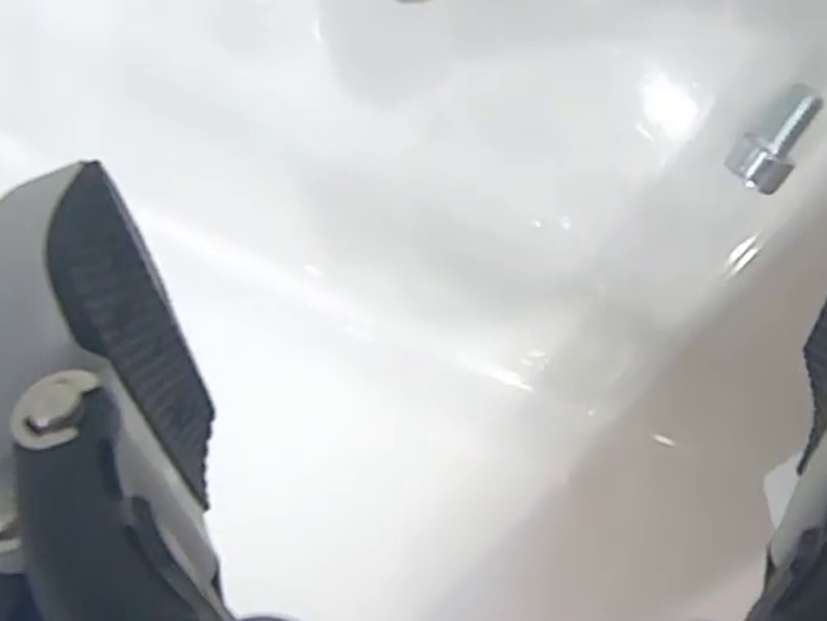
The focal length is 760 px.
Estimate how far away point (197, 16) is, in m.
0.160
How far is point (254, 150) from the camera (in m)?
0.179
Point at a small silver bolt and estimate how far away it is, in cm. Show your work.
Pixel: (774, 141)
Opposite edges: (744, 184), (810, 90)
Apparent size = sqrt((810 - 744)**2 + (184 - 90)**2) = 115 px
True size ~ 2.4 cm
Depth = focal length * true size / apparent size = 760 * 2.4 / 115 = 15.9 cm
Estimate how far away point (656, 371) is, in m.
0.201
